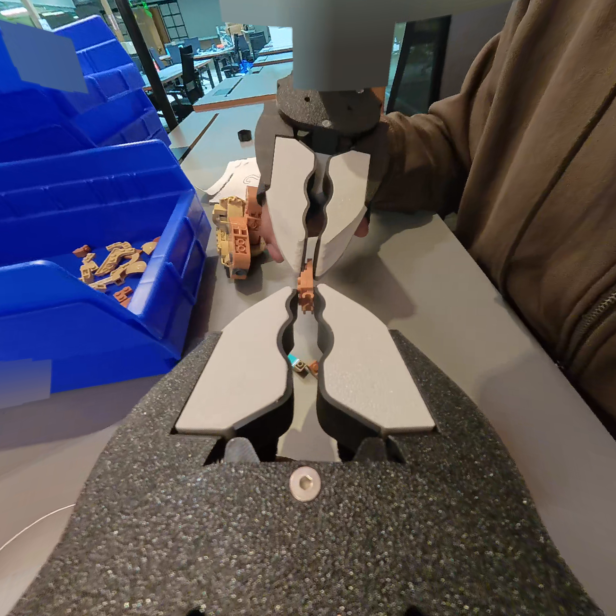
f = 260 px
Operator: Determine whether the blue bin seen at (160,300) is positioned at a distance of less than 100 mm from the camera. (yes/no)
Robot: No.
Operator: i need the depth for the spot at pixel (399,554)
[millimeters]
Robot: About 41 mm.
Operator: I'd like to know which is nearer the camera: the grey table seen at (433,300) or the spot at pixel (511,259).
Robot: The spot at pixel (511,259).
